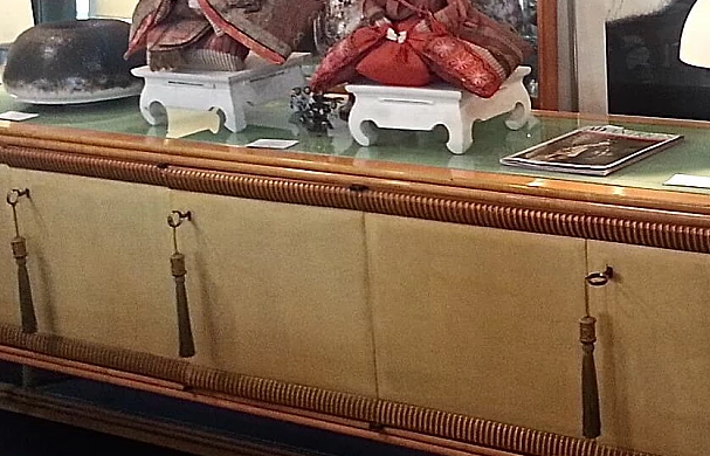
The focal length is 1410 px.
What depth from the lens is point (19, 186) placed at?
2818mm

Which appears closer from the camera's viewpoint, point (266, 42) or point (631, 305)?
point (631, 305)

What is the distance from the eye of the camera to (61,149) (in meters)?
2.71

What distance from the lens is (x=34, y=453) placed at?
11.2ft

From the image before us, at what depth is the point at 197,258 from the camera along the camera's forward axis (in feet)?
8.51

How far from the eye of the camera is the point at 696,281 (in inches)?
79.6

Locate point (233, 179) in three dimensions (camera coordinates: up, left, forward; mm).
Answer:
(85, 210, 2486)

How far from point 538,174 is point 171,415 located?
4.87 feet

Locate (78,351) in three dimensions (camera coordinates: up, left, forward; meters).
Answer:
(-0.24, 0.54, 2.84)

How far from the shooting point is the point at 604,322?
213 cm

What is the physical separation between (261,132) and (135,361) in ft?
1.67

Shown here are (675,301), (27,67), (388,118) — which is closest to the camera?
(675,301)

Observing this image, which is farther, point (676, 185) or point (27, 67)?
point (27, 67)

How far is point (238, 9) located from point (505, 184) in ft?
2.38

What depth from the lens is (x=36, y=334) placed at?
2895mm

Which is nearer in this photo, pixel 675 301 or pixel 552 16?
pixel 675 301

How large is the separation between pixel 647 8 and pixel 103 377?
1.26 meters

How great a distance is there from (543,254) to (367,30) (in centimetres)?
52

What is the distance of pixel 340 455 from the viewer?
10.2ft

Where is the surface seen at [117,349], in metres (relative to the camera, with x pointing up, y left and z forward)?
(-0.23, 0.45, 2.78)

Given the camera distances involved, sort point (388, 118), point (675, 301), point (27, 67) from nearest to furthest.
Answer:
1. point (675, 301)
2. point (388, 118)
3. point (27, 67)

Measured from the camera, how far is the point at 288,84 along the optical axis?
9.07ft

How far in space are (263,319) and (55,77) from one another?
2.38ft
